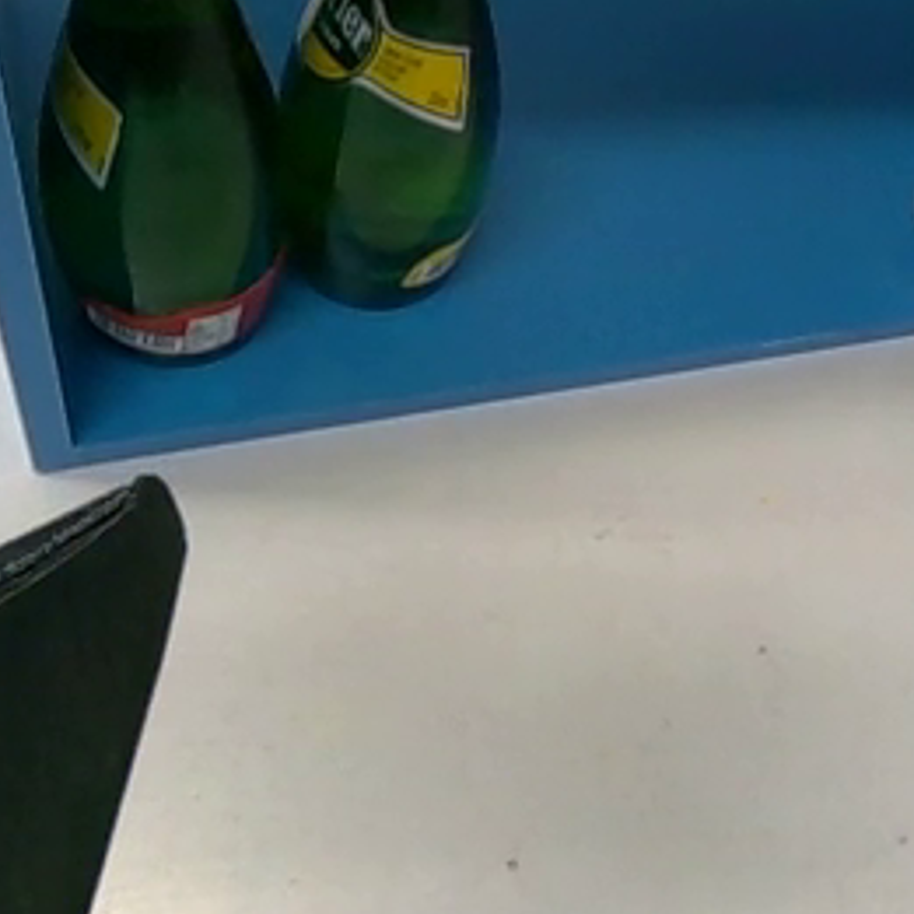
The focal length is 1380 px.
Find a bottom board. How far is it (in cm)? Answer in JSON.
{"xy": [730, 120], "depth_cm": 56.2}
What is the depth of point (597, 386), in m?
0.488
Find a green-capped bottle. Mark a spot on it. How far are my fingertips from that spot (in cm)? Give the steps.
Where the fingertips would meet: at (563, 529), depth ≈ 14.9 cm
Green-capped bottle: at (159, 96), depth ≈ 34.7 cm
Forward = object depth - fingertip depth = 34.7 - 14.9 = 19.8 cm
Right of the fingertips ≈ -11.1 cm
Down from the fingertips ≈ -8.6 cm
Total distance = sqrt(forward^2 + right^2 + down^2) = sqrt(19.8^2 + (-11.1)^2 + (-8.6)^2) = 24.3 cm
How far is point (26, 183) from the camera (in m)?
0.333
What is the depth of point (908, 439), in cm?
50.8
